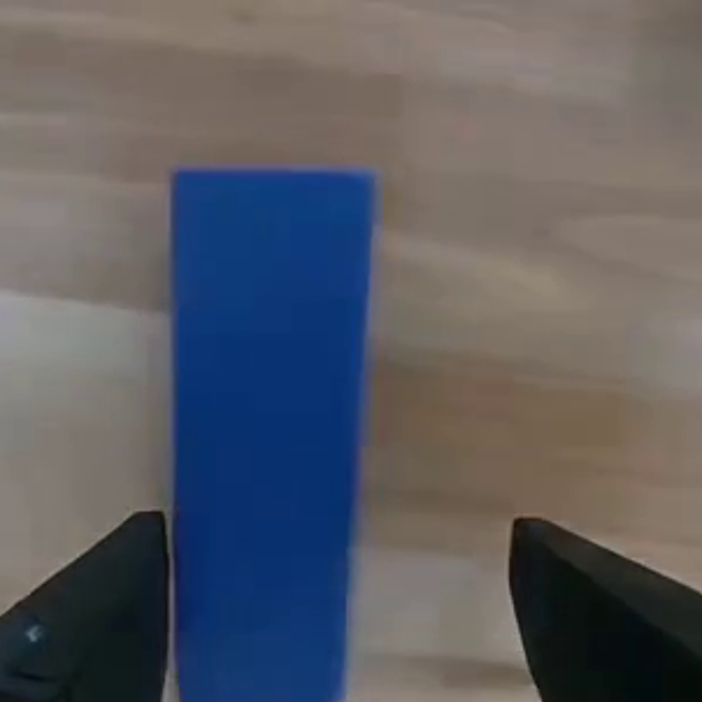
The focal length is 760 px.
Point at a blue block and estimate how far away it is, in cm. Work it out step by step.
Position in the image: (273, 228)
Opposite edges: (175, 440), (359, 440)
Size in pixels = 359 - 175 = 184 px
True size: about 2.4 cm
Depth = focal length * true size / size in pixels = 760 * 2.4 / 184 = 9.9 cm
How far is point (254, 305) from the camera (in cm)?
9.3
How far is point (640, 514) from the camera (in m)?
0.118
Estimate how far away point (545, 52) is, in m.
0.099
